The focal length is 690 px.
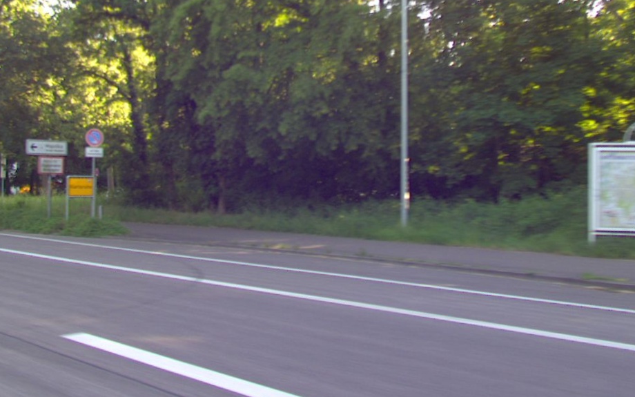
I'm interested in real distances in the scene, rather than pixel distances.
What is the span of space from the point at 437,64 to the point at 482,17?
8.20ft

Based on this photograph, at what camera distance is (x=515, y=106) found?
20872 mm

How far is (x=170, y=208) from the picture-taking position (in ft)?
102

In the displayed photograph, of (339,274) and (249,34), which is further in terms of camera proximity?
(249,34)

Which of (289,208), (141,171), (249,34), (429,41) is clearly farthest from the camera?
(141,171)

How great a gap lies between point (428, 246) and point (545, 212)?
120 inches

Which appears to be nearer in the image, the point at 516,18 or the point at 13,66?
the point at 516,18

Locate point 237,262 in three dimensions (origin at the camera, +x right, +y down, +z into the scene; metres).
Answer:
(-1.74, 1.34, 14.88)

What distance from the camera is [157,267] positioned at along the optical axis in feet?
42.9

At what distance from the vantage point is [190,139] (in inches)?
1067

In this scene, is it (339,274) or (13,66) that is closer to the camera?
(339,274)

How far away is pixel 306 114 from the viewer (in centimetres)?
2188

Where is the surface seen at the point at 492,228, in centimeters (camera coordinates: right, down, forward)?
(449, 75, 1835)

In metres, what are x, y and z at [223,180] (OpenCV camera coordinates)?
(-3.83, -0.71, 27.74)

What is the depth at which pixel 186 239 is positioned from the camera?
20.6 meters

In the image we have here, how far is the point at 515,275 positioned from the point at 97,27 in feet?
73.7

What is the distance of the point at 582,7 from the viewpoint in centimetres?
1974

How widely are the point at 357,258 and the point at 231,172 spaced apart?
12233 mm

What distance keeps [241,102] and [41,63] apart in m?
8.94

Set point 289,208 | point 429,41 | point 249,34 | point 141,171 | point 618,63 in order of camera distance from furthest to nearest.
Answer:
1. point 141,171
2. point 289,208
3. point 429,41
4. point 249,34
5. point 618,63

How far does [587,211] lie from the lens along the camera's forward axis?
1801 cm

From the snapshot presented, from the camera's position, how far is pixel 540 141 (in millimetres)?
24435

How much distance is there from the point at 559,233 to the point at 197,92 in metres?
11.4
